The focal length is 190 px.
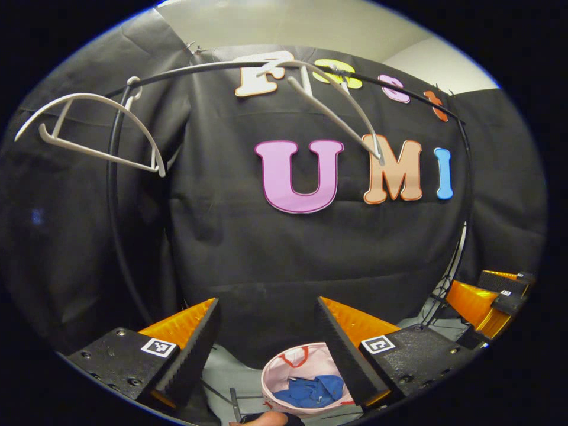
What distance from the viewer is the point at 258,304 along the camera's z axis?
2.054ft

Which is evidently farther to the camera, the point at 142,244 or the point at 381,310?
the point at 381,310

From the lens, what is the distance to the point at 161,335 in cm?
6.7

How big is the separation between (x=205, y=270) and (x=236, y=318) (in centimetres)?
25.9

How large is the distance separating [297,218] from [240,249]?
0.231m

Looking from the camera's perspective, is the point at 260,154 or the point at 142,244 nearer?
the point at 142,244

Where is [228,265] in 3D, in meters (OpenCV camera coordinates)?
(-0.190, 0.208, 0.615)

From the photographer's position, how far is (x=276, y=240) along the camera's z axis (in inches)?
25.01

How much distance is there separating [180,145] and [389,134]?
828 millimetres

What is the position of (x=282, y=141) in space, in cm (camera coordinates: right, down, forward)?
(-0.1, -28.7, 62.2)

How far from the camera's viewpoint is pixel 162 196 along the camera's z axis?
1.749 ft

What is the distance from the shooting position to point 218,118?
2.000ft

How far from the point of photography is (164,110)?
453mm

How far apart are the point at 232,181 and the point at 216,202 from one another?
0.317 feet

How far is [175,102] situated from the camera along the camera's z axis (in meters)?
0.509

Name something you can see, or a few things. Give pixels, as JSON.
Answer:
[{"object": "pink laundry hamper", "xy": [285, 362]}, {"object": "blue garment", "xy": [311, 391]}, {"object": "black rail", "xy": [194, 70]}]

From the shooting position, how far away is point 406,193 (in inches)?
25.79

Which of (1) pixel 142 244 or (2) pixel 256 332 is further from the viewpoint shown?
(2) pixel 256 332
